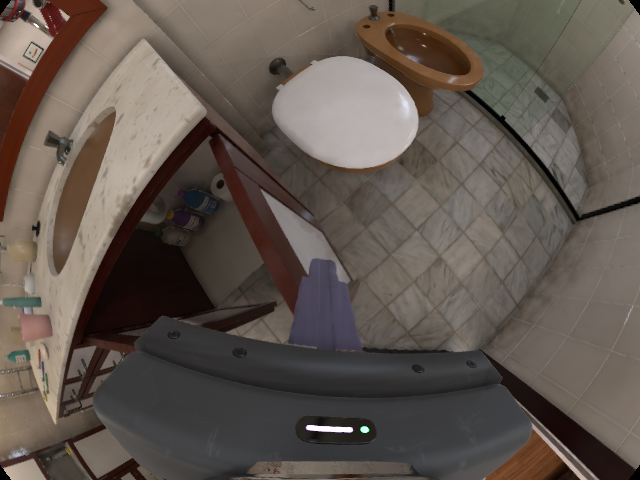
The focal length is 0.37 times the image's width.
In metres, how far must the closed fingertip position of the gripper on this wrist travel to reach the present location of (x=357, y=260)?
0.755

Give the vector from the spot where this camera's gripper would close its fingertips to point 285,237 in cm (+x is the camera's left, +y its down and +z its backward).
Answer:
(4.8, -3.1, -10.8)

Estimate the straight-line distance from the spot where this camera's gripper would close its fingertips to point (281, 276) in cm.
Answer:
5.6

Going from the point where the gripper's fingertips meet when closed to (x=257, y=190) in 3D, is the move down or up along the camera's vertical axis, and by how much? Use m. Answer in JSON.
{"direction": "up", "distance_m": 0.097}

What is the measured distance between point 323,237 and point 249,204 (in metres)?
0.545

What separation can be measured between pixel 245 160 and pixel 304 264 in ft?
0.619

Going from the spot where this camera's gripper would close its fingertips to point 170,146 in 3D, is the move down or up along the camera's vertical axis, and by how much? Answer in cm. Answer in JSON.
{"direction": "up", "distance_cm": 13.7}

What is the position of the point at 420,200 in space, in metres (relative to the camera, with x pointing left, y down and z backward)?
(-0.420, -0.165, -0.916)

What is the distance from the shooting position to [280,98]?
62.3 centimetres

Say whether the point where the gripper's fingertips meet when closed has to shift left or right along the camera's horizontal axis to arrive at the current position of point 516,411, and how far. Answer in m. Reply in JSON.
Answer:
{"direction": "right", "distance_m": 0.059}

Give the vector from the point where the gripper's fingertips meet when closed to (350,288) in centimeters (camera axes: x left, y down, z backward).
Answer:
(-6.2, 7.3, -27.6)

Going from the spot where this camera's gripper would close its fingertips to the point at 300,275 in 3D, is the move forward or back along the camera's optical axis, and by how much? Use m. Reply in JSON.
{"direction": "forward", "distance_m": 0.069}

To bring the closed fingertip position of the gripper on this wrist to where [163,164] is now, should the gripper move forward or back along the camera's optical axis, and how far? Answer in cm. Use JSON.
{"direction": "forward", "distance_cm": 4.3}

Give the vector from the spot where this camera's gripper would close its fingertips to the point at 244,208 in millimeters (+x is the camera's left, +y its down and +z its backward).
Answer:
(88, -64, -54)

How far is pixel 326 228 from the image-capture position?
98.4 cm

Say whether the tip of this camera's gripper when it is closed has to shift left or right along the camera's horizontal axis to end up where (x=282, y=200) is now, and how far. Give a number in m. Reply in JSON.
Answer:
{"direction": "left", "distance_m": 0.075}

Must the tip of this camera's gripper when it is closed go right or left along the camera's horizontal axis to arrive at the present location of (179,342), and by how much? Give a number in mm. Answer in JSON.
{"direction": "left", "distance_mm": 47}

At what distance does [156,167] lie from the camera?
227 millimetres

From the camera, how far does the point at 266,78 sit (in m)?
0.808

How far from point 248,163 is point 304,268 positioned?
19.1 cm
